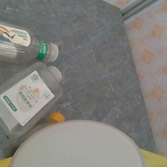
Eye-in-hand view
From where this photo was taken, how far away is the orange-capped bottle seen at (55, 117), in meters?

Around 0.364 m.

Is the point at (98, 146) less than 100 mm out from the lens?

Yes.

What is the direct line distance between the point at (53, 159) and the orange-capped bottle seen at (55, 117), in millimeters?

Around 305 mm.

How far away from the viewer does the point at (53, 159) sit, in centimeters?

Around 6.4 cm.

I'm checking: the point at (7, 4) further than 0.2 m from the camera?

Yes.

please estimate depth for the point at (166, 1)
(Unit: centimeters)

Around 68.4 cm.

